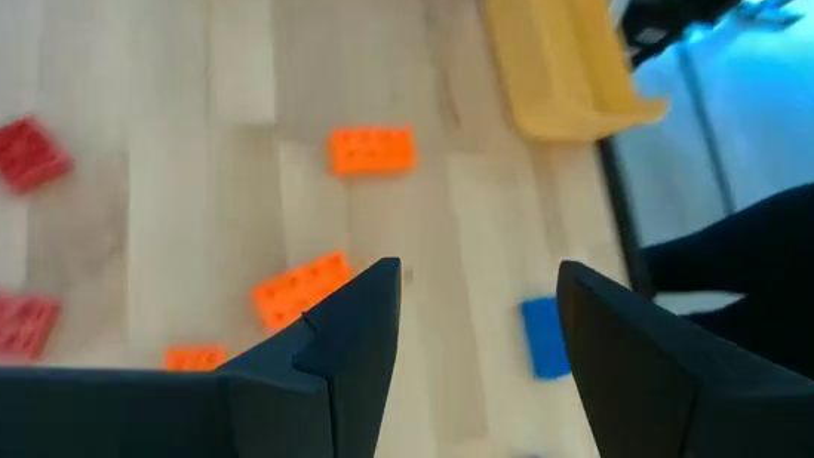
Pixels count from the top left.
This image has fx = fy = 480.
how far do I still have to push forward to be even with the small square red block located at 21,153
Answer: Approximately 0.159 meters.
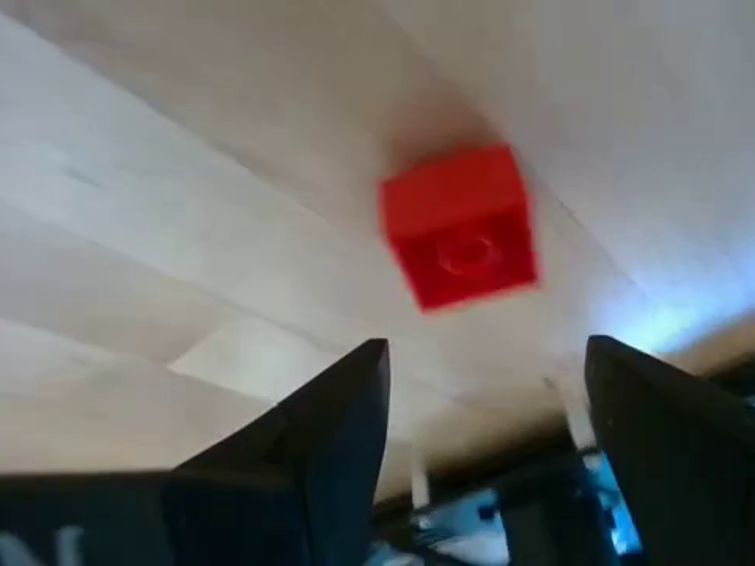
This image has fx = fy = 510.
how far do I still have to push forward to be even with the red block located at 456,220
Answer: Approximately 0.012 meters.
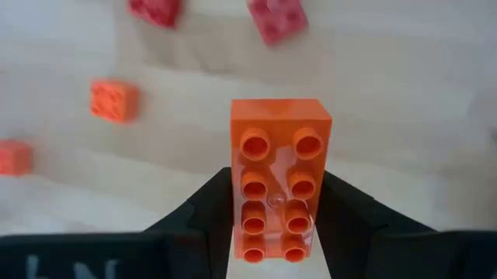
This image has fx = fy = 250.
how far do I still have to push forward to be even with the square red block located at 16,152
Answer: Approximately 0.143 meters.
